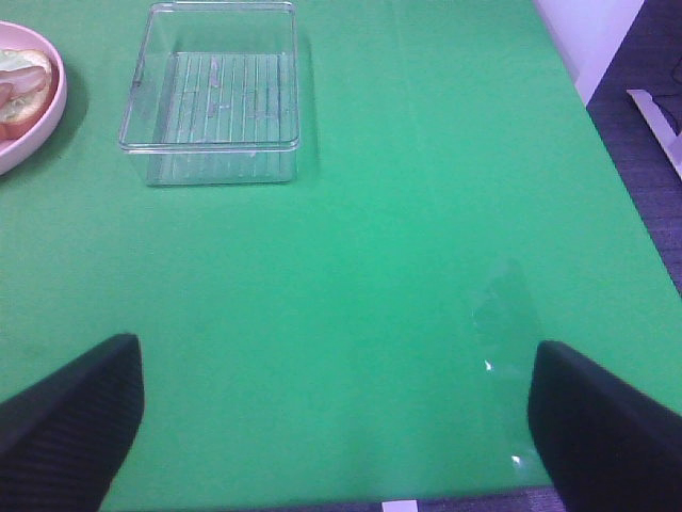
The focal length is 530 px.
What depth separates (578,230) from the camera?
1.378 ft

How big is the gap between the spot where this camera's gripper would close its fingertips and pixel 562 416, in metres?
0.046

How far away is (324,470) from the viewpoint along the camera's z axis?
1.016ft

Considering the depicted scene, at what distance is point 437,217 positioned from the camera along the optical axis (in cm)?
42.2

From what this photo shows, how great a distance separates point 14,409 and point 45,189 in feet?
1.260

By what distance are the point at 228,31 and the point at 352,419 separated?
0.385 metres

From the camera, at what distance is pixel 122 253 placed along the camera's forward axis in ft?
1.271

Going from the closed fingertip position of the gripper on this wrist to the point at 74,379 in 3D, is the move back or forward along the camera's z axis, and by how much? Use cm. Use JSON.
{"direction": "back", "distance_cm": 2.8}

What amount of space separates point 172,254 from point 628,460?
347 millimetres

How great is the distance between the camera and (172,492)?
300 mm

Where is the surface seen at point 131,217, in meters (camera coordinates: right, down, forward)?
(-0.159, -0.016, 0.406)

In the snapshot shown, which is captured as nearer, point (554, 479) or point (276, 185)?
point (554, 479)

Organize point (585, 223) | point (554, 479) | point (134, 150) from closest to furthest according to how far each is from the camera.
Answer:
point (554, 479) < point (134, 150) < point (585, 223)

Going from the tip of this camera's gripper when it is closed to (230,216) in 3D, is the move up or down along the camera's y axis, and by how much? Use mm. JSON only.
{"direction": "up", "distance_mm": 48}

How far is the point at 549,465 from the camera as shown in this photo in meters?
0.113

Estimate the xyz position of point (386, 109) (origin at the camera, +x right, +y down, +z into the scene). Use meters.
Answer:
(0.042, -0.118, 0.491)

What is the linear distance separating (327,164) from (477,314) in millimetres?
173

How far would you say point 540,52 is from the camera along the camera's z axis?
55.2cm

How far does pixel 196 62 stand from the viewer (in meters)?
0.516

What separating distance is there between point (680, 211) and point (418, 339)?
3.445ft

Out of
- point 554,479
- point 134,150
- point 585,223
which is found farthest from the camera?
point 585,223

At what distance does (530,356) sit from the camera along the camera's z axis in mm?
357

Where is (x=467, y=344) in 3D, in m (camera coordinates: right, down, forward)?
(0.085, 0.072, 0.360)

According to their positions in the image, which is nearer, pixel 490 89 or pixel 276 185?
pixel 276 185

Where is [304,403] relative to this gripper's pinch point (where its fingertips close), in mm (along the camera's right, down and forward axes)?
(-23, 72, 211)

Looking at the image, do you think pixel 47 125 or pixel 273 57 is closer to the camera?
pixel 47 125

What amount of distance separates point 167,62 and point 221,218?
199 millimetres
